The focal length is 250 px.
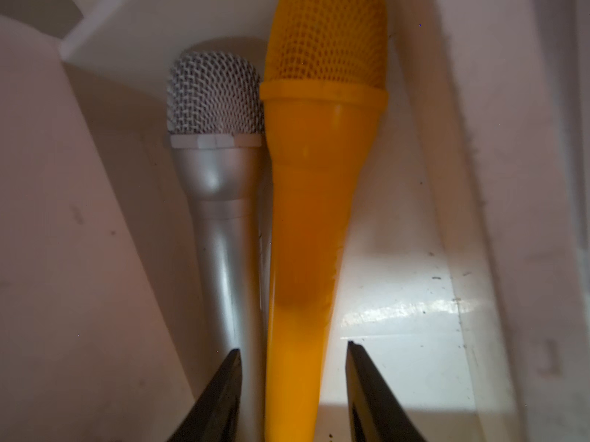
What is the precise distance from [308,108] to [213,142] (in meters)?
0.045

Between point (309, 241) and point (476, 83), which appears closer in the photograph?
point (476, 83)

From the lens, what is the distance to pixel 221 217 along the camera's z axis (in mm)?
120

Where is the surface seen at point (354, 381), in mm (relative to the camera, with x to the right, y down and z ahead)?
(20, 52, 85)

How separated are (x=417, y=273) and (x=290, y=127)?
10.1 centimetres

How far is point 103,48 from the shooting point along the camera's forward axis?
9.7 cm

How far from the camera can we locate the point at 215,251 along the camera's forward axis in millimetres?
123

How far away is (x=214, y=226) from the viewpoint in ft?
0.397

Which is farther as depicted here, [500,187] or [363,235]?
[363,235]

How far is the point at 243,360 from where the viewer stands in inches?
5.23

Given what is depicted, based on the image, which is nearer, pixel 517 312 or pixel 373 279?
pixel 517 312

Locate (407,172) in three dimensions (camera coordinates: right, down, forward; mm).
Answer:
(58, -23, 128)

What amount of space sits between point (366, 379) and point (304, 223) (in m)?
0.057

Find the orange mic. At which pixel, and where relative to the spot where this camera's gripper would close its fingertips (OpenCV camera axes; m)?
[307,229], offset (0.005, -0.047, 0.013)

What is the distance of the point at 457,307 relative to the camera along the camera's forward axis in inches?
5.23

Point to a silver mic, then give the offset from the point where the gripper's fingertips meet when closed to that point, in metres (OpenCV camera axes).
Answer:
(219, 229), offset (-0.037, -0.047, 0.026)

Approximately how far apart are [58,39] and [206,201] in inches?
3.03

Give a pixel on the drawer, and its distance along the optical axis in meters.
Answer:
[392,306], 0.146 meters

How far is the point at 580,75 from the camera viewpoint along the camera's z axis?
0.289 feet

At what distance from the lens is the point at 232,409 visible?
8.2 cm
